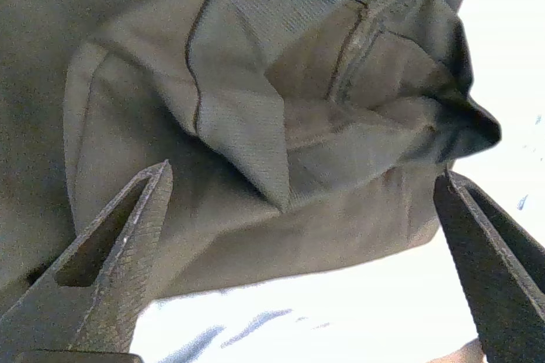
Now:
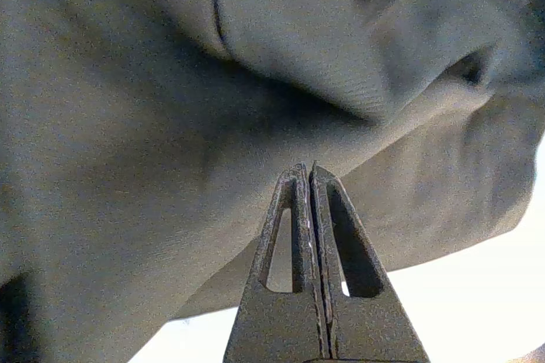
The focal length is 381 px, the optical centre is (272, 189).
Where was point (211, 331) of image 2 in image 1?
[185, 309]
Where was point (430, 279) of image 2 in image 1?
[361, 280]
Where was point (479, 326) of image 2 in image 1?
[405, 323]
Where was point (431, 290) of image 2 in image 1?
[363, 290]
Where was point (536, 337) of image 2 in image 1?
[457, 337]
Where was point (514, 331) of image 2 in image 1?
[436, 330]
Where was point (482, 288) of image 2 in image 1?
[406, 291]
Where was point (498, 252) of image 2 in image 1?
[421, 261]
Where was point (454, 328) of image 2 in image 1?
[382, 324]
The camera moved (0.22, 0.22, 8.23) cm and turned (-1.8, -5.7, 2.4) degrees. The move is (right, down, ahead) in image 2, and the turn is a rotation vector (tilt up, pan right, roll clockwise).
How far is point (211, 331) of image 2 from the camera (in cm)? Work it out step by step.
Match in image 1: (185, 309)
Lens distortion: small
With the camera's turn undone = (185, 309) rotated by (1.8, 5.7, -2.4) degrees = (229, 297)
Parallax in y = 297 - 331 = -34 px
Pixels from centre = 297 - 189 = 108 px
Depth = (focal length × move down - pixels from centre × move ahead) / parallax = (381 × 0.22 - 108 × 8.23) / (-34) = (83.82 - 888.84) / (-34) = -805.02 / (-34) = 23.7 cm
